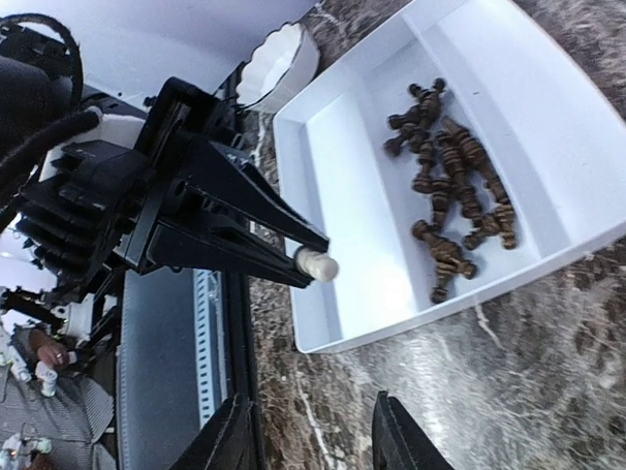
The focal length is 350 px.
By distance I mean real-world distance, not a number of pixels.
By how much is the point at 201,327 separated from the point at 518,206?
395mm

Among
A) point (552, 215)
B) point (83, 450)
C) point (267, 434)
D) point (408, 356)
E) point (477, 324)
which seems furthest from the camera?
point (83, 450)

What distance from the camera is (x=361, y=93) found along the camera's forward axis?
34.5 cm

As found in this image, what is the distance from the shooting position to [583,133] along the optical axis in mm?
179

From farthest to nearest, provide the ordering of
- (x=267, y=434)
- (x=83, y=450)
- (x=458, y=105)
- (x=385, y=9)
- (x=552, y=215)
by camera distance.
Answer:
1. (x=83, y=450)
2. (x=385, y=9)
3. (x=267, y=434)
4. (x=458, y=105)
5. (x=552, y=215)

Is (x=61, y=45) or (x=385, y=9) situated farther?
(x=385, y=9)

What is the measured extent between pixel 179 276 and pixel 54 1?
54.8 cm

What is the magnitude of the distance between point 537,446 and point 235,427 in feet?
0.603

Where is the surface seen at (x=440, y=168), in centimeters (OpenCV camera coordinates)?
(9.5, -4.9, 25.1)

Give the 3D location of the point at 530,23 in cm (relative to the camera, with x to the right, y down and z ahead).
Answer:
(17.1, -16.6, 20.8)

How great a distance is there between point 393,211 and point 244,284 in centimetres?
21.2

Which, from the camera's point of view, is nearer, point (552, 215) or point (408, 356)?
point (552, 215)

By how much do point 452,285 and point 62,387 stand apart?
3.418 feet

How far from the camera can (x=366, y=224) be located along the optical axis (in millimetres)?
297

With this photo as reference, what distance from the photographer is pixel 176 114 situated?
0.149 metres

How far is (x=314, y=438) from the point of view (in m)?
0.271

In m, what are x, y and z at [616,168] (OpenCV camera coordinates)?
(0.186, -0.040, 0.160)

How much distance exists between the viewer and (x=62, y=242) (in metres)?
0.074

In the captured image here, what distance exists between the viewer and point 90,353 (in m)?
0.874

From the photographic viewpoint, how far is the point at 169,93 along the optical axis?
143mm

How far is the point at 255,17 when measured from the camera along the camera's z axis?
53.2cm

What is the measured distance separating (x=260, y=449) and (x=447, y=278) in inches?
9.92

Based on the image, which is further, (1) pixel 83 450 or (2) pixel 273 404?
(1) pixel 83 450
